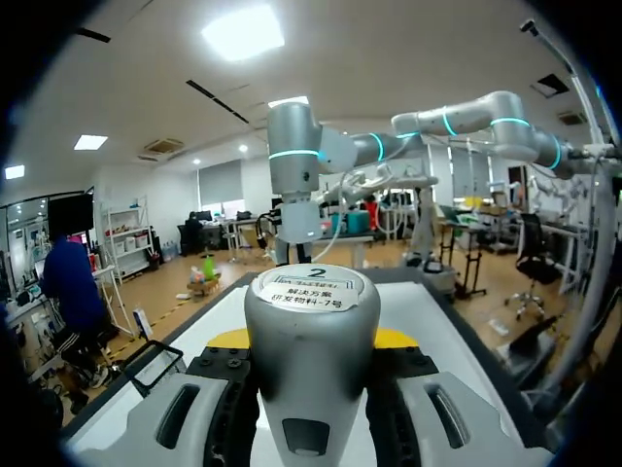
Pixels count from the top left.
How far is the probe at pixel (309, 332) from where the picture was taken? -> Around 0.06 meters
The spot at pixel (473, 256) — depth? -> Around 2.82 meters
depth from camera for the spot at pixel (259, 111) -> Around 2.79 meters
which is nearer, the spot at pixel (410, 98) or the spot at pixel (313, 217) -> The spot at pixel (313, 217)
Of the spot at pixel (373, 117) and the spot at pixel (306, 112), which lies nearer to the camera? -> The spot at pixel (306, 112)
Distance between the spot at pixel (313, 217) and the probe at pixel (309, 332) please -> Around 0.36 meters
